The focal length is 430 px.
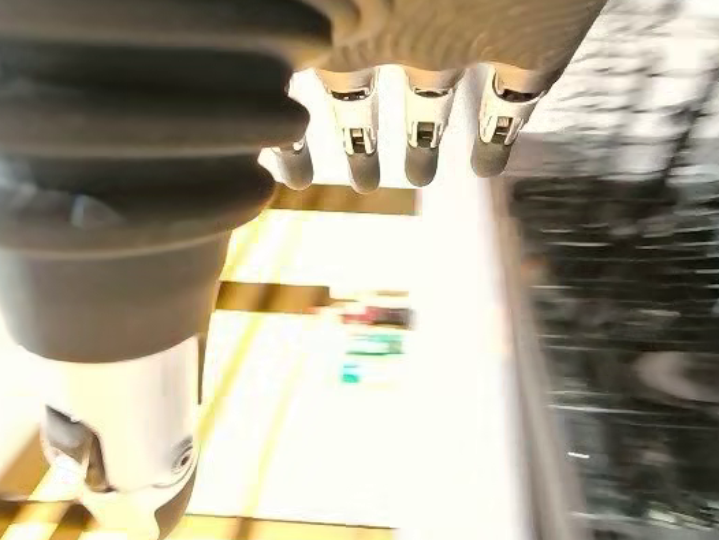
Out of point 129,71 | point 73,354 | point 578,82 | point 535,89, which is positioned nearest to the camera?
point 129,71

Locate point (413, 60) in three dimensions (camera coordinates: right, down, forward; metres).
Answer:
(0.011, -0.043, 0.094)

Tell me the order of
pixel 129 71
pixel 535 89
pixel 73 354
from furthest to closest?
pixel 535 89, pixel 73 354, pixel 129 71

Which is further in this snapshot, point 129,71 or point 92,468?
point 92,468

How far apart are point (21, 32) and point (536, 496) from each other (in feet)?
1.076

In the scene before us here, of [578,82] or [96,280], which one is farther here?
[578,82]

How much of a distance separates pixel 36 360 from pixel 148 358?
20mm

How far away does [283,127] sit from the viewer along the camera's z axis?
7.2 cm

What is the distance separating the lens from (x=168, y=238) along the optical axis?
65 mm

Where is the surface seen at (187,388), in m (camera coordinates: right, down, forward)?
(-0.040, 0.028, 0.101)

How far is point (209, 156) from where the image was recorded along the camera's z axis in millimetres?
65

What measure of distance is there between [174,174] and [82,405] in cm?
5.7

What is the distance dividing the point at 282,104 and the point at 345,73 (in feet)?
0.153

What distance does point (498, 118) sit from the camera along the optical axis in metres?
0.136

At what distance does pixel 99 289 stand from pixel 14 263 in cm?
1.1

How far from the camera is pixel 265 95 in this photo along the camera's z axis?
0.067 m

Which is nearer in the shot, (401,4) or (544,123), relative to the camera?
(401,4)

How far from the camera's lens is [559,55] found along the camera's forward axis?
3.76 inches

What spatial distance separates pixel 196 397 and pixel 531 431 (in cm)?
28.5

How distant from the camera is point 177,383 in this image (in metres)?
0.100

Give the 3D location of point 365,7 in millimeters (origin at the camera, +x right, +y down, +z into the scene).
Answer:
(1, -41, 73)

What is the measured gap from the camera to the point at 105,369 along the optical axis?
0.283ft

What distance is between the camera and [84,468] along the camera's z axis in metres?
0.094
